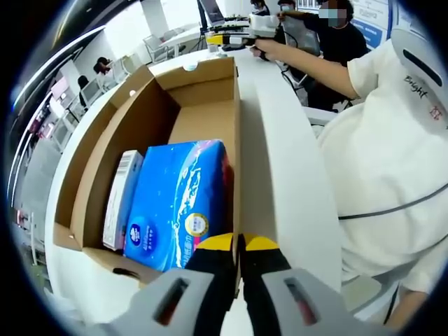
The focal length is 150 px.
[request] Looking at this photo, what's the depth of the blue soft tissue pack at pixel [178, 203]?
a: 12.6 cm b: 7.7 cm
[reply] a
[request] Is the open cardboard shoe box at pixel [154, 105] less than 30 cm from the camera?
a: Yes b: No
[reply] a
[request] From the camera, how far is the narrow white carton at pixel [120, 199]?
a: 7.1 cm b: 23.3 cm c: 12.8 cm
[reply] c
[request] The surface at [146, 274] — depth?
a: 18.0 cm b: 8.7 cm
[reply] b
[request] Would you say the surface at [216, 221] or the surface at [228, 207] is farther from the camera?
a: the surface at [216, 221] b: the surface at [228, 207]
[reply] b
